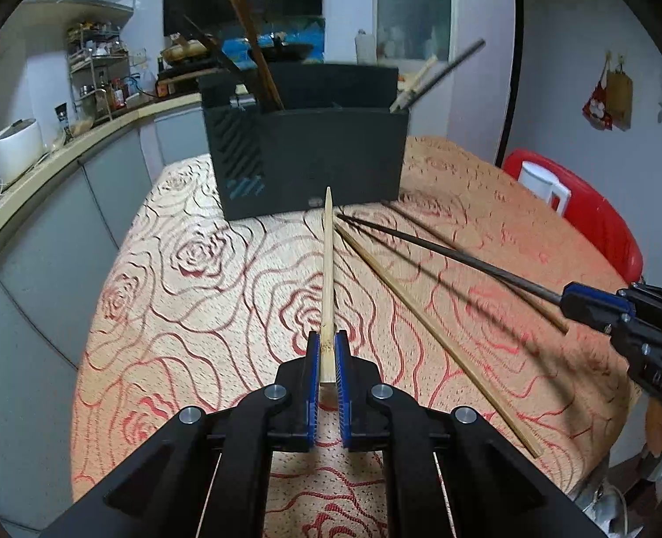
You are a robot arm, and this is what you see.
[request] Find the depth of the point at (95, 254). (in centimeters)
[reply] Roughly 55.5 centimeters from the viewpoint.
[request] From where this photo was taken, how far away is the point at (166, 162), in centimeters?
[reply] 94.4 centimeters or so.
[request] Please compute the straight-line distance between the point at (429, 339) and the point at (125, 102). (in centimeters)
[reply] approx 156.8 centimeters
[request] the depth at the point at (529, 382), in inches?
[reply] That's 5.7 inches.
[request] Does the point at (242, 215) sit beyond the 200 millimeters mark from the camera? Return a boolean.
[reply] True
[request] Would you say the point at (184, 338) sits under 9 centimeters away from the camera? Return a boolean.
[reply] False
